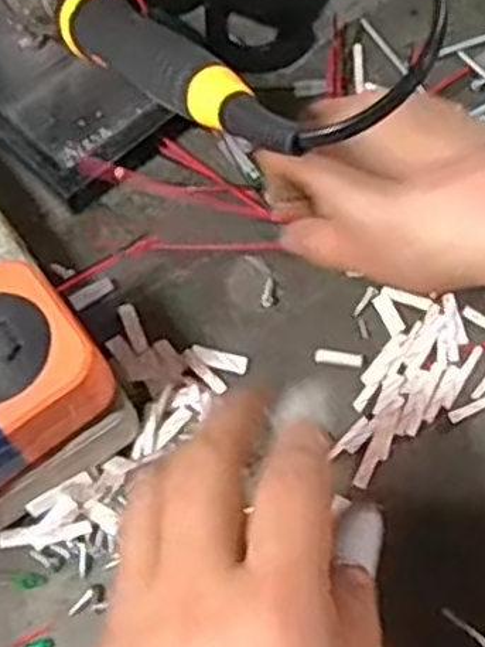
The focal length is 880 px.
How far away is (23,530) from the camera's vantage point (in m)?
0.35

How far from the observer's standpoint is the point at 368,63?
1.425ft

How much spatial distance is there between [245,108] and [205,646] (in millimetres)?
134

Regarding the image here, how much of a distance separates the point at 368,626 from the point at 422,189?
0.424 ft

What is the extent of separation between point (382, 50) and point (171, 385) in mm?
201

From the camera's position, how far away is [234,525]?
0.721 feet

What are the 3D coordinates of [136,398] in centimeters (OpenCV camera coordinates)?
(-4.1, 3.1, 36.5)

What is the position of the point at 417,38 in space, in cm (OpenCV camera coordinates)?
(8.8, -14.1, 43.4)

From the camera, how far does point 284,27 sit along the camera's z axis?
449 millimetres

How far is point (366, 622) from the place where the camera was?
0.764ft

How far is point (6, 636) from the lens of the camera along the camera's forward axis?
33.8cm

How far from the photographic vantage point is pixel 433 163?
269 mm

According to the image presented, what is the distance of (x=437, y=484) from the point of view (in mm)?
338

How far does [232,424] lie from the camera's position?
0.24 m

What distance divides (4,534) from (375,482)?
14.5 centimetres

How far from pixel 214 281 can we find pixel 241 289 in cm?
1.3

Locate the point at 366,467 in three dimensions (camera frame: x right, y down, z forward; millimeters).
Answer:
(50, 57, 343)
